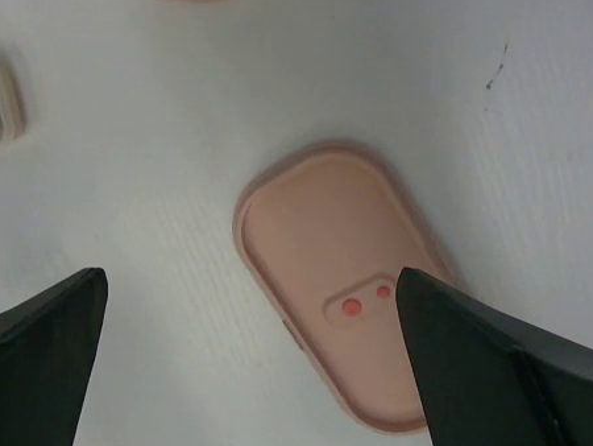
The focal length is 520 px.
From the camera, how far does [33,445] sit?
0.324 ft

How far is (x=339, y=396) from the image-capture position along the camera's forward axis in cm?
33.3

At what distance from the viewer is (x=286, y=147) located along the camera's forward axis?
293 millimetres

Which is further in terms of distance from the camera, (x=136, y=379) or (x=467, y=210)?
(x=136, y=379)

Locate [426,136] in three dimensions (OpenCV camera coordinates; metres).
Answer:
(0.069, -0.046, 0.281)

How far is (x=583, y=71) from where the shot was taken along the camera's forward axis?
262 millimetres

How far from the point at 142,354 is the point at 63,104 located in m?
0.173

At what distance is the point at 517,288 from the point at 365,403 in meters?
0.116

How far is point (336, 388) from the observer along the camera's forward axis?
331 mm

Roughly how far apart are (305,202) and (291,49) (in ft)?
0.278

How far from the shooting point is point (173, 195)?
1.019 ft

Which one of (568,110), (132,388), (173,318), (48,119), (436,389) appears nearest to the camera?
(436,389)

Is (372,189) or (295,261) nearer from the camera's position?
(372,189)

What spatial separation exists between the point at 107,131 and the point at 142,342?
14.4cm

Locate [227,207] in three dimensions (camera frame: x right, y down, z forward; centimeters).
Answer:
(-4.2, -0.9, 30.9)

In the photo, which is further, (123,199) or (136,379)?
(136,379)

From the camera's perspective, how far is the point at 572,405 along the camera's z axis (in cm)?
7.2

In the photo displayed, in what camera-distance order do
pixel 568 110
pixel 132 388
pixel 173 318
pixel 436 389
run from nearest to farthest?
pixel 436 389 < pixel 568 110 < pixel 173 318 < pixel 132 388

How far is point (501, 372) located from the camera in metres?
0.092

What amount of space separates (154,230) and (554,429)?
10.83 inches

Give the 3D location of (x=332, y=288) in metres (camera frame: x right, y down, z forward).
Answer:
(0.021, 0.039, 0.312)

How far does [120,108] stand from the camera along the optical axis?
29.8 cm

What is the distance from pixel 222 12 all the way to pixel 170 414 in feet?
0.885
